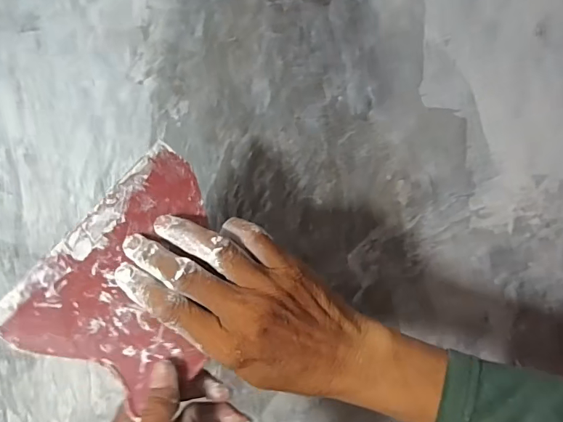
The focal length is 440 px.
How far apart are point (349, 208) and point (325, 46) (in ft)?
0.56

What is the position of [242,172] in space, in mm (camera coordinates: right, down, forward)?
(-43, -42, 481)

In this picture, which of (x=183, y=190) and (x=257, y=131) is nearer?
(x=183, y=190)

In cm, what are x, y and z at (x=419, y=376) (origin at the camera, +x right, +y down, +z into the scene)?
(8.9, 10.7, 28.7)

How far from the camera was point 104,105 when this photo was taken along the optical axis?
456 millimetres

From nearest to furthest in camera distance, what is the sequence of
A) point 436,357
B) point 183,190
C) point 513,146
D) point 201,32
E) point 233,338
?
point 233,338 < point 436,357 < point 183,190 < point 201,32 < point 513,146

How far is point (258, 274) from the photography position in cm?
27.8

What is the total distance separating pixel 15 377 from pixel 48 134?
0.30 meters

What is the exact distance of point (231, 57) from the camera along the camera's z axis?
1.478ft

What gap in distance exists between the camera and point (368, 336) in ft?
0.97

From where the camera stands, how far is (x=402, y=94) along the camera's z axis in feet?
1.54

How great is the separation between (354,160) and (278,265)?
22.9 cm

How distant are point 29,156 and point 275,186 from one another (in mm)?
265

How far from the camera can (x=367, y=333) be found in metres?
0.30

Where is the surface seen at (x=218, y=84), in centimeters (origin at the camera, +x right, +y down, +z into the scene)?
(-6.5, -13.0, 45.7)

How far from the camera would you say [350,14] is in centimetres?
44.6

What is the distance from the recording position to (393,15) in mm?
449

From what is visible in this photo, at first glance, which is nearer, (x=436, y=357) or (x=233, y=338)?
(x=233, y=338)

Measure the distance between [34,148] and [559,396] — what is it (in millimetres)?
505

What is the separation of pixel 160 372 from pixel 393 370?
0.15m

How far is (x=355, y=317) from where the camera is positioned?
30.6 cm

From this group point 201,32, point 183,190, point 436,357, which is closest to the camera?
point 436,357

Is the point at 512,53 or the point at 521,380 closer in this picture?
the point at 521,380
